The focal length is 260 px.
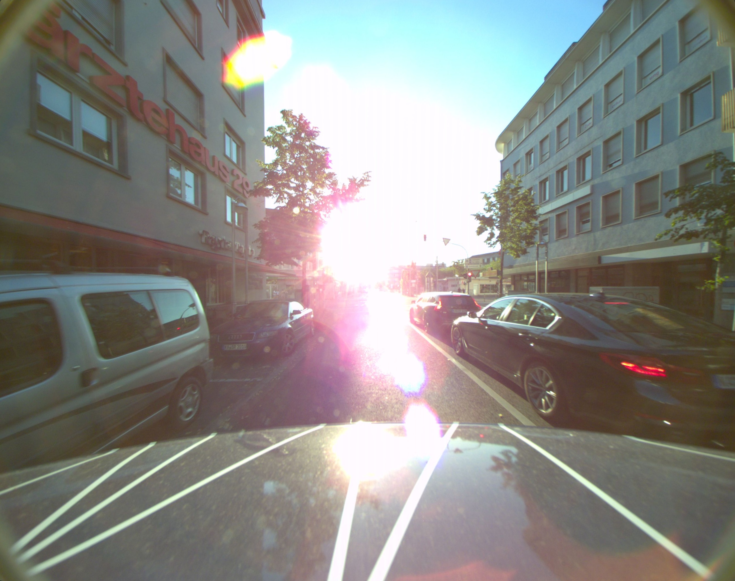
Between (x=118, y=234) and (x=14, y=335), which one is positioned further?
(x=118, y=234)

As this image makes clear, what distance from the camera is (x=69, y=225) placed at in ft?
18.8

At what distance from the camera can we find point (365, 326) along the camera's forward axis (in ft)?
39.4

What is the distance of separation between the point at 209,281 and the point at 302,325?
624 cm

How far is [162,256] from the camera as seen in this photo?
6.05 meters

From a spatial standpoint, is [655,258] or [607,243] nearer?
[655,258]

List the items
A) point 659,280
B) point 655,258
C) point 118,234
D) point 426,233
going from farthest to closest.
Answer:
point 426,233, point 659,280, point 655,258, point 118,234

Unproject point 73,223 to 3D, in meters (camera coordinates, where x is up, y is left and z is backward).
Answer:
(1.58, 6.64, -5.79)

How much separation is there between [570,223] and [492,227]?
4.98m

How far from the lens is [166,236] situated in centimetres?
847

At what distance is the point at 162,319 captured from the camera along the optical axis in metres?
2.82

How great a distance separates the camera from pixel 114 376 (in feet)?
7.04

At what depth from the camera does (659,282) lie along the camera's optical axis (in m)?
12.9

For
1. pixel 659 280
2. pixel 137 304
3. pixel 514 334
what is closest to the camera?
pixel 137 304

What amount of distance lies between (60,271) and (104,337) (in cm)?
596

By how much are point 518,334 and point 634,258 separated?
12.0 meters

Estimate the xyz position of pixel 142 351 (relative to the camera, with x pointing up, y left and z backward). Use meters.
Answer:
(-0.56, 2.18, -2.49)

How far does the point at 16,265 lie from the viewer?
4.84 m

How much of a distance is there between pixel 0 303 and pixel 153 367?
1091 millimetres

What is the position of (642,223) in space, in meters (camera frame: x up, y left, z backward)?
(3.35, -13.19, -12.42)

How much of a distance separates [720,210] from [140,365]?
38.6 ft

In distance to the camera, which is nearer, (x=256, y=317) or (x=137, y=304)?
(x=137, y=304)

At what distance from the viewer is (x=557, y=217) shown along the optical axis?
18.1 metres
